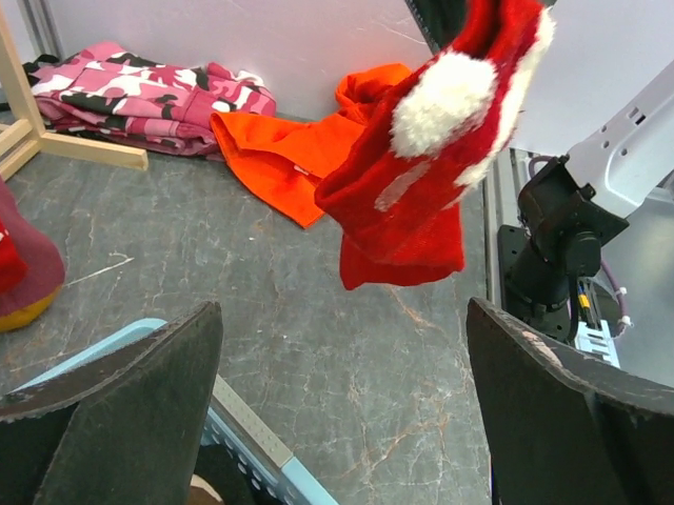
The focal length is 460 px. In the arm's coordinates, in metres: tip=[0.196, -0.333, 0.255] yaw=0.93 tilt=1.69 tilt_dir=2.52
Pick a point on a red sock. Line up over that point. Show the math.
Red sock: at (433, 139)
Where the gripper would land: (343, 310)
Error right in the image ≈ 0.014 m
Error up in the image ≈ -0.002 m
Image right, in the arm's axes = (cos(yaw), sin(yaw)) = (cos(0.93), sin(0.93)) = (0.598, 0.802)
Image up, in the arm's axes = (-sin(yaw), cos(yaw)) = (-0.802, 0.598)
Move = error right · image right + error up · image up = 0.014 · (0.598, 0.802) + (-0.002) · (-0.802, 0.598) = (0.010, 0.010) m
New position = tip + move = (0.196, -0.333) + (0.010, 0.010) = (0.206, -0.323) m
Distance to move = √(0.010² + 0.010²) = 0.014 m
Lined up before the move (within 0.02 m)? 0.014 < 0.02, so yes
